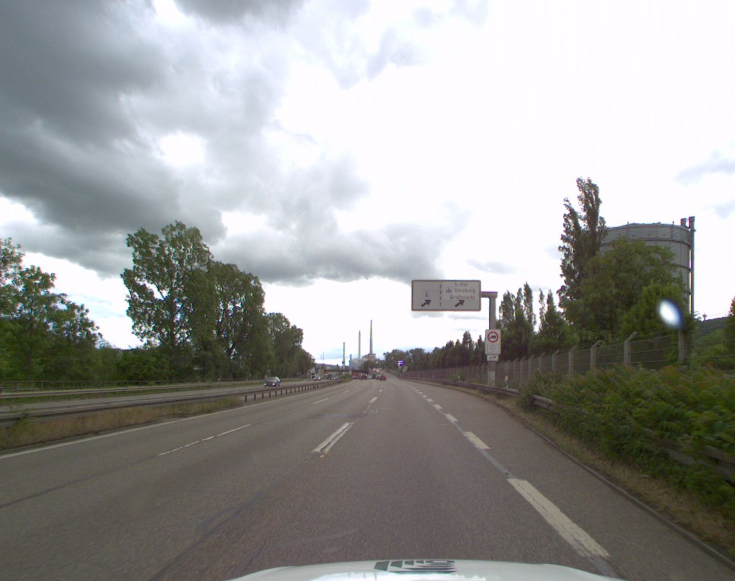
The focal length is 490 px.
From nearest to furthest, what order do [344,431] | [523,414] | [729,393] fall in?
[729,393] < [344,431] < [523,414]

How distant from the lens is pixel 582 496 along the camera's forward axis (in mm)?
5504

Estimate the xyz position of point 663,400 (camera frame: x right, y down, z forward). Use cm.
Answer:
(381, 137, 589)

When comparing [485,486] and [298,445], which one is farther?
[298,445]

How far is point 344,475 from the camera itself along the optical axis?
722 cm

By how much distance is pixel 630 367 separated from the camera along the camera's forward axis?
28.0 ft

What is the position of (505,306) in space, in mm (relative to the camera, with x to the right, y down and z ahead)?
(22558, 2579, 78913)

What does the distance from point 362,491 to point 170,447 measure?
21.2 feet

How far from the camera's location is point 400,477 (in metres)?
6.90

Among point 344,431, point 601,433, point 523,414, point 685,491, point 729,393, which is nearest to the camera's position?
point 729,393

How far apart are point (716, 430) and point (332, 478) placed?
492cm

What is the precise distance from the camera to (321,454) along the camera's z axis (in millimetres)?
9381

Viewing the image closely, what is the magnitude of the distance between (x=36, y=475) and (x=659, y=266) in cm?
4923

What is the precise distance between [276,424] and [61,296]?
41.3 meters

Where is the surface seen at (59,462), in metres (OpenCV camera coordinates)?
(-5.70, 3.20, 9.32)

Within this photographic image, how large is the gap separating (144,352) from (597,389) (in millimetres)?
71789

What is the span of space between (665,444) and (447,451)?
434 cm

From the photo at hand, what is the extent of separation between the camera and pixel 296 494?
242 inches

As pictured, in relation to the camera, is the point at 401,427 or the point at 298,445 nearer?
the point at 298,445

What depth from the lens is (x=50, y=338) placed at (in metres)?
51.9

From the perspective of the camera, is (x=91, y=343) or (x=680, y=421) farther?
(x=91, y=343)

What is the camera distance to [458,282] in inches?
1264

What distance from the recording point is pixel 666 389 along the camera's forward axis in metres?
5.71
